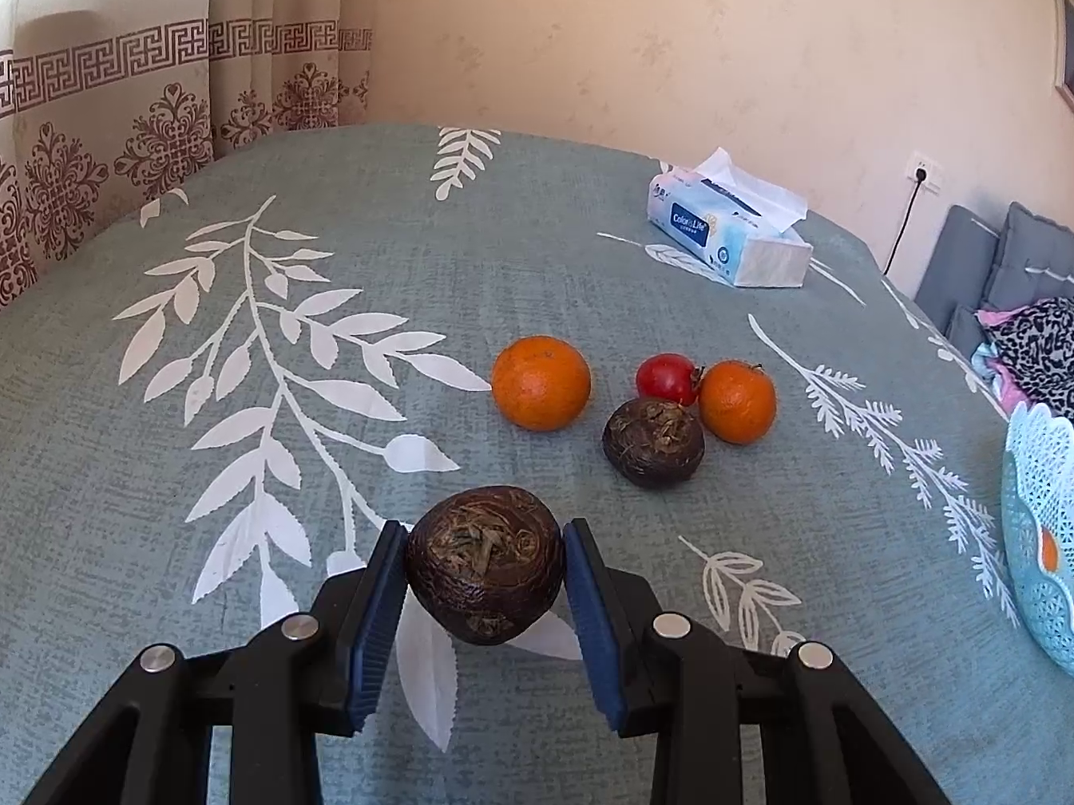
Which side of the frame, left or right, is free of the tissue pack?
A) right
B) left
B) left
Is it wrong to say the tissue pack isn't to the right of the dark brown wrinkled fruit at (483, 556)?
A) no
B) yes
B) yes
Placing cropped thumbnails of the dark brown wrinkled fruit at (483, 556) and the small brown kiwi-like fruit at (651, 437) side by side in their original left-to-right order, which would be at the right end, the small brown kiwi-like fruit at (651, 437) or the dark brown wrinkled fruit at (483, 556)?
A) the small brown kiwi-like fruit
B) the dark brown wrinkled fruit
A) the small brown kiwi-like fruit
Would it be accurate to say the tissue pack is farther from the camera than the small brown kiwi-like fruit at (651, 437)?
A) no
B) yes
B) yes
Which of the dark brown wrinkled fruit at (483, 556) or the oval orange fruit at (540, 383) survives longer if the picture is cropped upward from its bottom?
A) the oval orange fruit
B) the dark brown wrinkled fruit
A) the oval orange fruit
